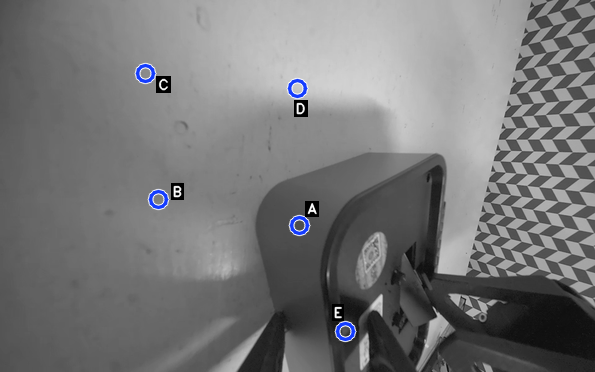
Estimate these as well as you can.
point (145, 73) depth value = 2.2 inches
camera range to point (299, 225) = 2.9 inches
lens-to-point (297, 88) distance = 3.5 inches
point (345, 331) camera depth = 3.2 inches
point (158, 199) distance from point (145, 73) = 1.3 inches
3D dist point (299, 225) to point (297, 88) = 2.2 inches
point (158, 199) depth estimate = 2.5 inches
